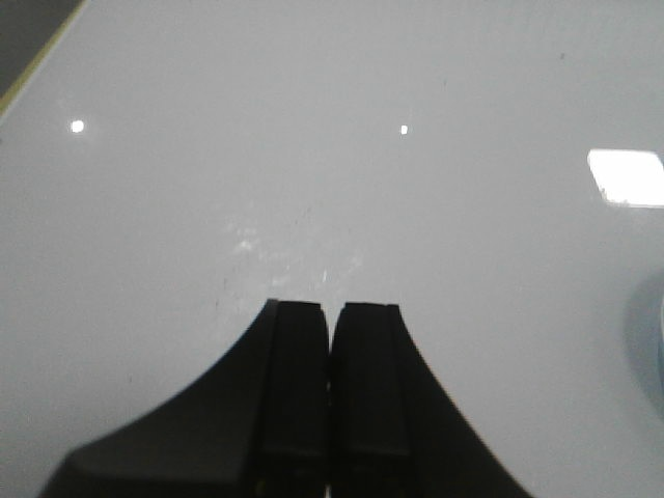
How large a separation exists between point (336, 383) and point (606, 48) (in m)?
0.713

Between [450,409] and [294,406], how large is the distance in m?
0.025

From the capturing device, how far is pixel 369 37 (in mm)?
669

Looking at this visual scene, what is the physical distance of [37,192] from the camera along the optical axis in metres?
0.460

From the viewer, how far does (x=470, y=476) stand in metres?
0.067

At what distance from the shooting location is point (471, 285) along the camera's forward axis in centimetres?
39.6

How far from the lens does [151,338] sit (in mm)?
360

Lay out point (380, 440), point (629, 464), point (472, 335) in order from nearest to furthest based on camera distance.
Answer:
point (380, 440) → point (629, 464) → point (472, 335)

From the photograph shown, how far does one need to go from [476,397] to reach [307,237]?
181mm

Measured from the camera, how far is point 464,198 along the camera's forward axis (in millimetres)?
464

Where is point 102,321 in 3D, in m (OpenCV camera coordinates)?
(-0.166, 0.068, 0.369)

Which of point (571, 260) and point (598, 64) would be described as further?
point (598, 64)

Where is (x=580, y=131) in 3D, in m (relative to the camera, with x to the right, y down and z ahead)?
(0.259, -0.099, 0.536)

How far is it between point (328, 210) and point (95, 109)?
29.1cm

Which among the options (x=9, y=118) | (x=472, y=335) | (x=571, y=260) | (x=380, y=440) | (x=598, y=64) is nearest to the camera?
(x=380, y=440)

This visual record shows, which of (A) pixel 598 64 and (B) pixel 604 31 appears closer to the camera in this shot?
(A) pixel 598 64

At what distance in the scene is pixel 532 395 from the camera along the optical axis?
1.099 feet

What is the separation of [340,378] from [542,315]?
32.7 cm

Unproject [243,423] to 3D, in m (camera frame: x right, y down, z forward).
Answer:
(-0.013, 0.028, 0.072)

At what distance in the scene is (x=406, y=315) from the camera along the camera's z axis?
37.6 centimetres

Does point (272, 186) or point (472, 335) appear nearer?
point (472, 335)

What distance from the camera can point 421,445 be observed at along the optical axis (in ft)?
0.239

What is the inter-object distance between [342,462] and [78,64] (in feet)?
2.150
